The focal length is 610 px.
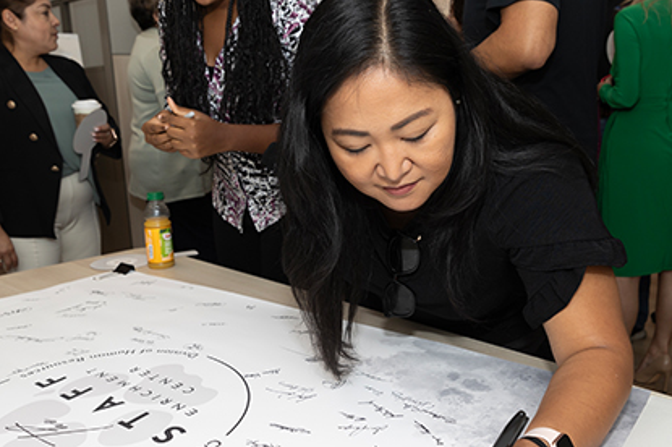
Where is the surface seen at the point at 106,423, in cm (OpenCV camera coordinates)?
(-25, 22, 67)

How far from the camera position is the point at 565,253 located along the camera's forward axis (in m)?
0.66

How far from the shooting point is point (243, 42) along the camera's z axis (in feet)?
4.15

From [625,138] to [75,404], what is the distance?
171 centimetres

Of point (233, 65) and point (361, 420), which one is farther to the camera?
point (233, 65)

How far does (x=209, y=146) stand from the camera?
115 centimetres

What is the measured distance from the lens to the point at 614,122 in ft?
6.20

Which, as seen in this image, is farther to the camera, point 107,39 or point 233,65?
point 107,39

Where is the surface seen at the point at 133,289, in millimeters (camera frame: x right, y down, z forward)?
(-377, 123, 1150)

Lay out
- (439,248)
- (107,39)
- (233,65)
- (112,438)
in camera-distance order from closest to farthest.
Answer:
(112,438), (439,248), (233,65), (107,39)

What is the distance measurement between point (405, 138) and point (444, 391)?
297 millimetres

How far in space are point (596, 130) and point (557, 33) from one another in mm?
246

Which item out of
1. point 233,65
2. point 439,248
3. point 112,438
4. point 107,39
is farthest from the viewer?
point 107,39

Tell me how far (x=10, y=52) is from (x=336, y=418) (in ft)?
6.01

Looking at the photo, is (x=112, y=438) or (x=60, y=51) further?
(x=60, y=51)

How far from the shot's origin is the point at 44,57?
2078mm

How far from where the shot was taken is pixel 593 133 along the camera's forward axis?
1.36 m

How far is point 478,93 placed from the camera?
0.73 metres

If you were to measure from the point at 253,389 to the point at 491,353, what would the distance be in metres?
0.32

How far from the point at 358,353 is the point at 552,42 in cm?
75

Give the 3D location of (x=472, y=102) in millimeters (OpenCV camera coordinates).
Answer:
(161, -142, 726)

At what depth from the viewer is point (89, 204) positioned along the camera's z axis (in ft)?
6.86

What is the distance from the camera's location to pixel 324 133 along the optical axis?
73 cm
